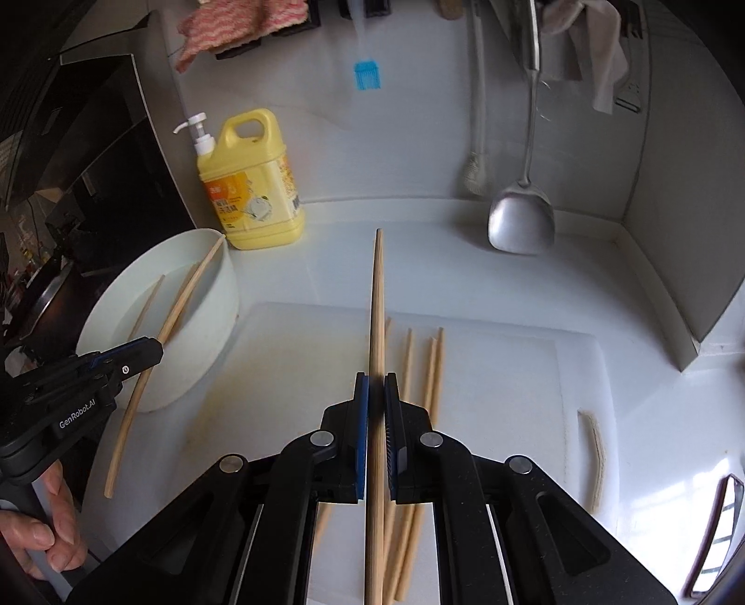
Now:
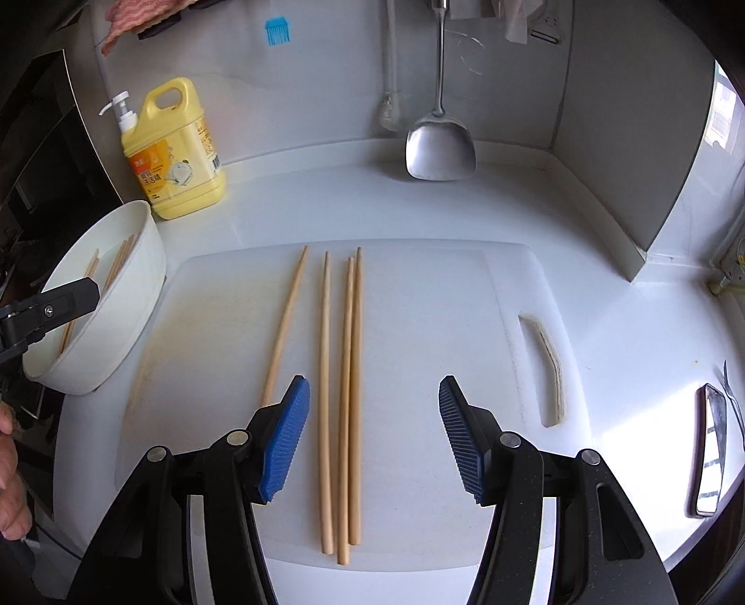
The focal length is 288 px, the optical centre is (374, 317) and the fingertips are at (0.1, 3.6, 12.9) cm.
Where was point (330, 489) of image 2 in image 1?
[386, 556]
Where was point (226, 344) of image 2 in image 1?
[301, 405]
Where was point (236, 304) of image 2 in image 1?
[314, 365]
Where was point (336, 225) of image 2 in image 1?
[418, 295]
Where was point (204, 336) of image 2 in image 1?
[278, 392]
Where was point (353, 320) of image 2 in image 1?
[431, 404]
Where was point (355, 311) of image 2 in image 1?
[434, 395]
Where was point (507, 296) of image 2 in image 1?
[570, 389]
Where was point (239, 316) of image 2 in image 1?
[313, 380]
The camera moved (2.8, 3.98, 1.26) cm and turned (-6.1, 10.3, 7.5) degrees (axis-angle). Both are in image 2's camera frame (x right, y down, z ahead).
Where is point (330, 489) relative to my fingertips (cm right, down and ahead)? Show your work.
Match in image 1: (386, 556)
Lens distortion: too large to triangulate
Depth by eye ≈ 15.1 cm
Right of the camera ≈ -2.7 cm
Down from the camera ≈ 10.5 cm
From the fingertips = (right, down, depth) − fingertips = (-2.7, 10.5, 15.1) − (0.1, 3.6, 12.9) = (-2.8, 6.9, 2.2) cm
Would the fingertips close on that exact spot? no
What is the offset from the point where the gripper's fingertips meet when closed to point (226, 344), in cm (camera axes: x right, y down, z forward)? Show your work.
Match in image 1: (301, 405)
Lens distortion: too large to triangulate
Depth by eye ≈ 21.6 cm
Right of the camera ≈ -12.3 cm
Down from the camera ≈ 2.2 cm
From the fingertips = (right, down, depth) − fingertips = (-12.3, 2.2, 21.6) − (0.1, 3.6, 12.9) = (-12.4, -1.4, 8.7) cm
Would the fingertips close on that exact spot? no
